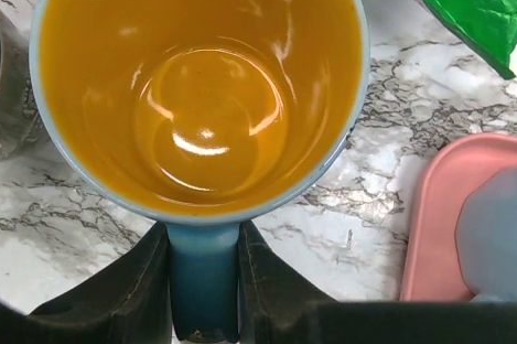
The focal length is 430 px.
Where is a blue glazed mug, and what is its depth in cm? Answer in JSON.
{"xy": [270, 22], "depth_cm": 13.7}
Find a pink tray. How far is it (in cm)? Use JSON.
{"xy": [473, 158], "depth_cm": 21.7}
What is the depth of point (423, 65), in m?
0.223
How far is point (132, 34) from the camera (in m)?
0.136
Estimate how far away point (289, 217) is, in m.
0.218
